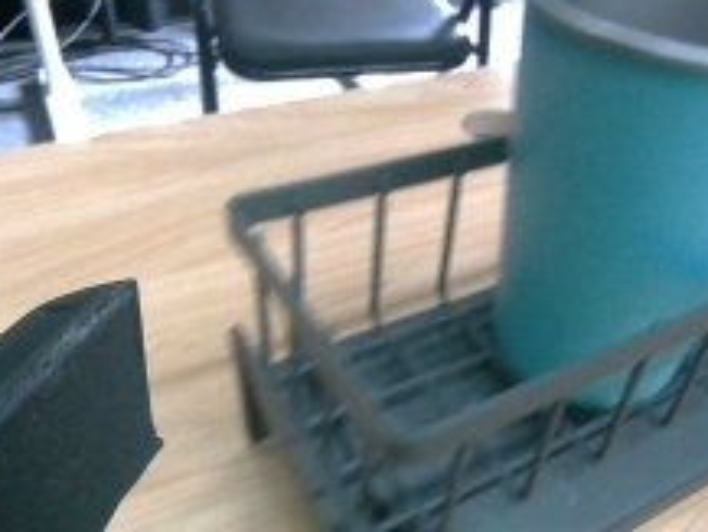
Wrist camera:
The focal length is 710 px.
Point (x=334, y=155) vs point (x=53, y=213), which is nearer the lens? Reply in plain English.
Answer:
It looks like point (x=53, y=213) is nearer.
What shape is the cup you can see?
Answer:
Roughly cylindrical.
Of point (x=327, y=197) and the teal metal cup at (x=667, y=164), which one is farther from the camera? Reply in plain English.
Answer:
Point (x=327, y=197) sits farther back.
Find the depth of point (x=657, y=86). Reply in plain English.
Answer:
It's 14.2 centimeters away.
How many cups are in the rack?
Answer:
Just one.
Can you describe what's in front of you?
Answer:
I see a light wood-grain table with a dark grey rack on it, and a teal cup with a silvery rim standing in the rack. A dark, angular piece pokes in from the left. Behind the table there is a black chair and some cables on the floor.
